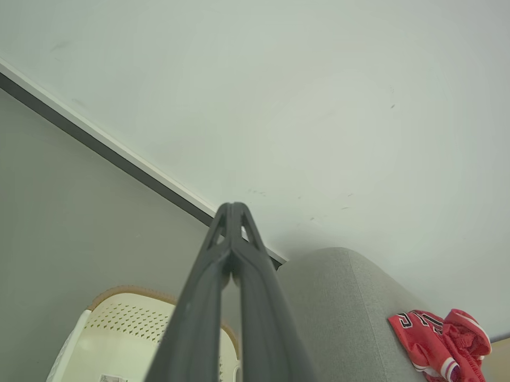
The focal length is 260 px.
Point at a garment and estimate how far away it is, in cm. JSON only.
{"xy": [447, 344], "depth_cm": 47.0}
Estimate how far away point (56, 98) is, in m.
0.62
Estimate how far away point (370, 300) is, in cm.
55.9
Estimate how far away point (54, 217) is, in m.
0.55
